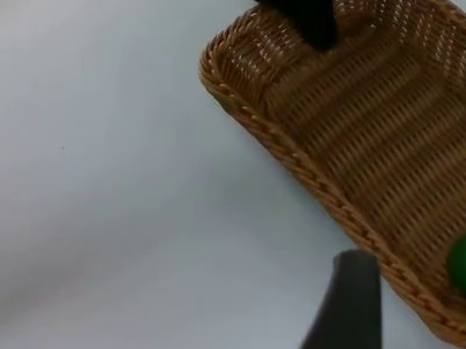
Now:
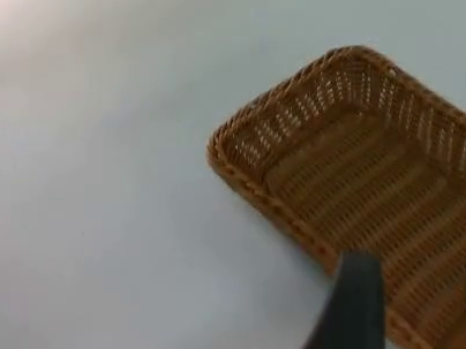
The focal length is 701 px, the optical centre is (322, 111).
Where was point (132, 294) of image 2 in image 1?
[115, 221]
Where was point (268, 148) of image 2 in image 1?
[268, 62]
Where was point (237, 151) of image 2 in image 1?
[233, 66]
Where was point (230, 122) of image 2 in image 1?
[226, 33]
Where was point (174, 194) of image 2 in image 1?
[163, 109]
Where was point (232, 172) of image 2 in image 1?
[227, 91]
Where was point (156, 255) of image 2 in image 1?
[142, 178]
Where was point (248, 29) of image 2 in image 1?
out of view
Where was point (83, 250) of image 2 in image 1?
[62, 169]
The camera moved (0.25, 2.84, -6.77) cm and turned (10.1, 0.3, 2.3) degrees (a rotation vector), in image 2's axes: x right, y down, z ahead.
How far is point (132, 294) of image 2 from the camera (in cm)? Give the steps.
Same point in image 1: (115, 221)
Lens distortion: small
Without the rotation = (115, 221) rotated by (-10.1, -0.3, -2.3) degrees = (109, 362)
Disparity in y = 362 - 294 = 68 px
Pixels from centre = 362 - 111 = 251 px
Depth = (focal length · move down - pixels from centre · move ahead) / disparity = (701 · 2.84 - 251 · (-6.77)) / 68 = (1990.84 - (-1699.27)) / 68 = 3690.11 / 68 = 54.3 cm
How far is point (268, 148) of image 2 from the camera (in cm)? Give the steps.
Same point in image 1: (268, 62)
Lens distortion: small
Without the rotation = (268, 62) rotated by (-10.1, -0.3, -2.3) degrees = (265, 188)
Disparity in y = 188 - 148 = 40 px
Pixels from centre = 188 - 111 = 77 px
Depth = (focal length · move down - pixels from centre · move ahead) / disparity = (701 · 2.84 - 77 · (-6.77)) / 40 = (1990.84 - (-521.29)) / 40 = 2512.13 / 40 = 62.8 cm
